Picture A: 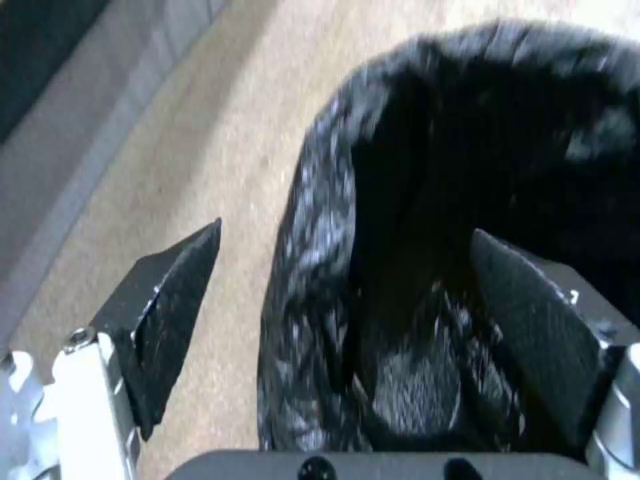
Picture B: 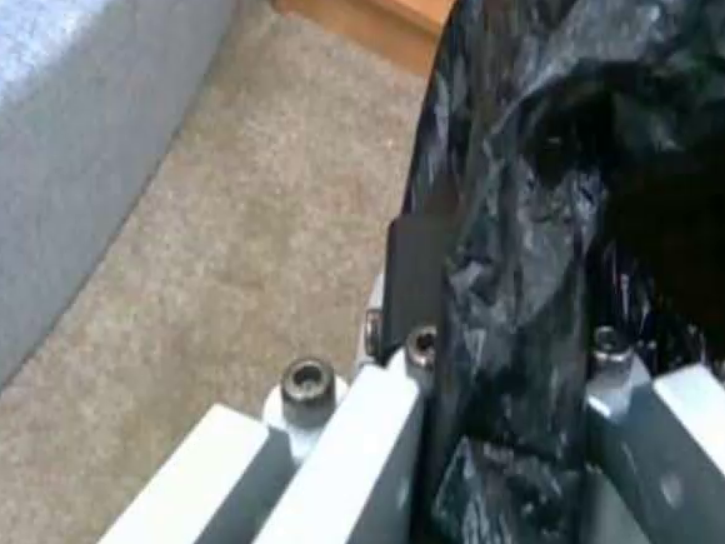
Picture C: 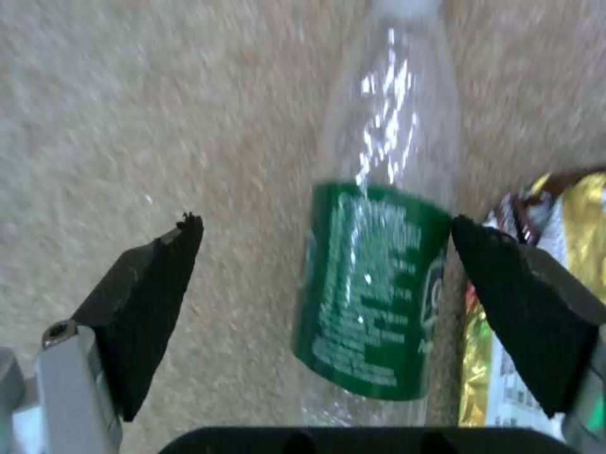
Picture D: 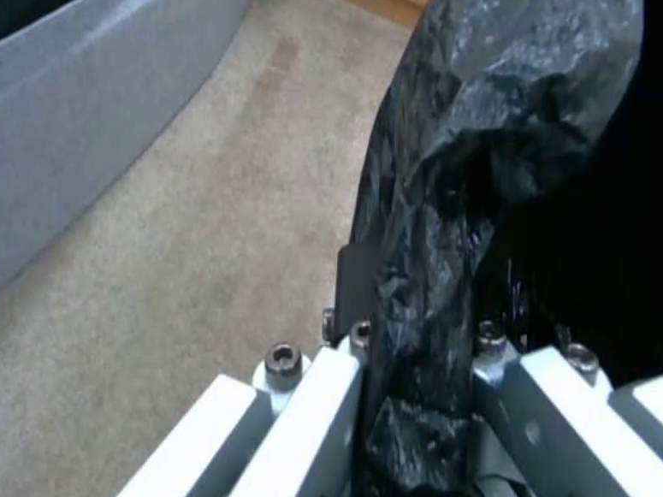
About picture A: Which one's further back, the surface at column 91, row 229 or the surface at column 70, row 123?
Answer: the surface at column 91, row 229
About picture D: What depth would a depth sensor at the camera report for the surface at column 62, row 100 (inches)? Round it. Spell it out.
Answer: nineteen inches
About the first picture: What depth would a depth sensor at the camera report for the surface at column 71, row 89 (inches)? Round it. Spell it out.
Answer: fifteen inches
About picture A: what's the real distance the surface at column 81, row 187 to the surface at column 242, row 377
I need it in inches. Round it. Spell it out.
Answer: eleven inches
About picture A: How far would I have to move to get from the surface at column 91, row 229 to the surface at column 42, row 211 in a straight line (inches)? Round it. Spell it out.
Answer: three inches
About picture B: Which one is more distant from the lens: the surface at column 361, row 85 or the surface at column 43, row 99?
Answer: the surface at column 361, row 85
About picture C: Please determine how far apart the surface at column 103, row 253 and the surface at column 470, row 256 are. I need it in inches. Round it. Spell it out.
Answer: eight inches
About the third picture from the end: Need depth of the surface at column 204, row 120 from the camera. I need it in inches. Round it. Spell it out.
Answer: twenty-three inches
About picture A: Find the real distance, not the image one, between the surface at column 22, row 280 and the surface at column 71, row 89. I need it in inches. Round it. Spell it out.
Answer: seven inches
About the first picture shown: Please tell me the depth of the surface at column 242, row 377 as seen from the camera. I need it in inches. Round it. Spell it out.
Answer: fifteen inches
